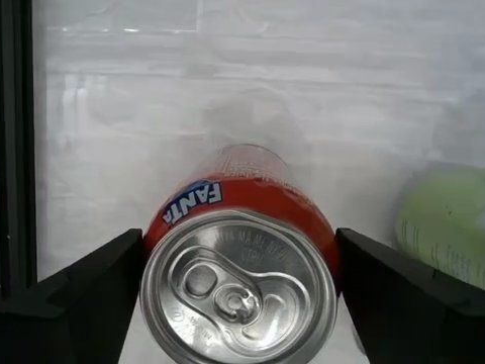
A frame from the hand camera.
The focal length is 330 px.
[INFO] the green can at (x=468, y=228) L/R of the gripper: Right.
[INFO] TCP approach offset of the green can at (x=468, y=228): 2.9 centimetres.
